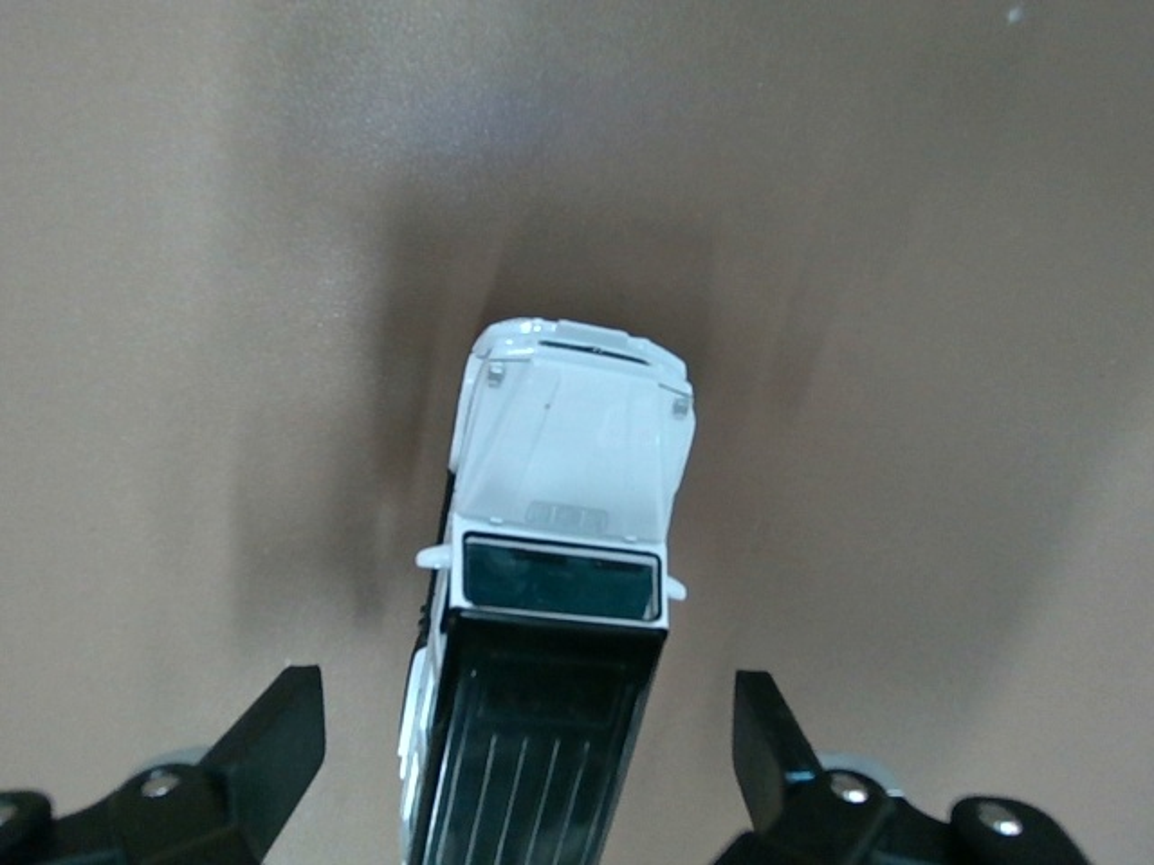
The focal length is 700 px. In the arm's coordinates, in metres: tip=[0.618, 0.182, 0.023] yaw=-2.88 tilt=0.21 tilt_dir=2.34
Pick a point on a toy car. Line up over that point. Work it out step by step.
Toy car: at (550, 590)
Where the gripper would land: (535, 689)
Error right in the image ≈ 0.004 m
Error up in the image ≈ 0.036 m
Image right, in the arm's axes = (cos(yaw), sin(yaw)) = (cos(-2.88), sin(-2.88)) = (-0.966, -0.259)
Image up, in the arm's axes = (-sin(yaw), cos(yaw)) = (0.259, -0.966)
Move = error right × image right + error up × image up = 0.004 × (-0.966, -0.259) + 0.036 × (0.259, -0.966) = (0.005, -0.036) m
New position = tip + move = (0.618, 0.182) + (0.005, -0.036) = (0.623, 0.146) m
Length of the move = √(0.005² + (-0.036)²) = 0.036 m
Lined up before moving (within 0.02 m)? 0.036 ≥ 0.02, so no
